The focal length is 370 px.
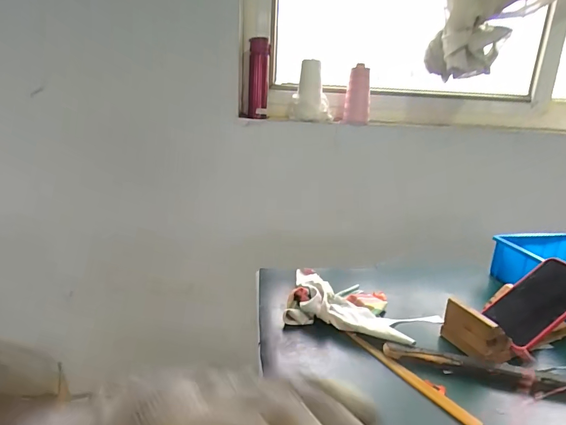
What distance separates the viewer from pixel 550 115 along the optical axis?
1.26m

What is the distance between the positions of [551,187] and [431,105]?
797 millimetres

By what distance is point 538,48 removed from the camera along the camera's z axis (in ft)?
3.86

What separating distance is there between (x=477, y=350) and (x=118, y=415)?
20.64 inches

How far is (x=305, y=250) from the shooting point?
153.6 centimetres

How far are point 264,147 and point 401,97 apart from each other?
0.50 metres

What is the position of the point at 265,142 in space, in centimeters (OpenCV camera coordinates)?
(-6.3, -24.4, 129.2)

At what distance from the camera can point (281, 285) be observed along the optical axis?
0.70 meters

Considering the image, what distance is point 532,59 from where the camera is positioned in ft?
3.91

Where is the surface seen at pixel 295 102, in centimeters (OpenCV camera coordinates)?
(3.7, -31.4, 105.8)

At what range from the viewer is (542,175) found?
1541 mm

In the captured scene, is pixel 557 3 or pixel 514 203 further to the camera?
pixel 514 203

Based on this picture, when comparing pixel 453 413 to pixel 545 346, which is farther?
pixel 545 346

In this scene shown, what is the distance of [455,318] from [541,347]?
5.70 inches

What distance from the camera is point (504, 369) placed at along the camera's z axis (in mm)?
489

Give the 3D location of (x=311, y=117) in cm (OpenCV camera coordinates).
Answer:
(8.1, -26.9, 104.6)

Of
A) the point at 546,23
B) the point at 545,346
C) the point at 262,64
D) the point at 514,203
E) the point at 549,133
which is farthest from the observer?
the point at 514,203

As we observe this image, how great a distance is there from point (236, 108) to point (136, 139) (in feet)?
1.77

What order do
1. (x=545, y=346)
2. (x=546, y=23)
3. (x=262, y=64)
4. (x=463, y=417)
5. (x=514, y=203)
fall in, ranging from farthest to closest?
(x=514, y=203), (x=546, y=23), (x=262, y=64), (x=545, y=346), (x=463, y=417)

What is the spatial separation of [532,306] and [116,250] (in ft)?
4.91

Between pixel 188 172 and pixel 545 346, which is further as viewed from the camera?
pixel 188 172

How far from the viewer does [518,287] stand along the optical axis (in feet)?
1.92

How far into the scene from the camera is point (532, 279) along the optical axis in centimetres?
58.3
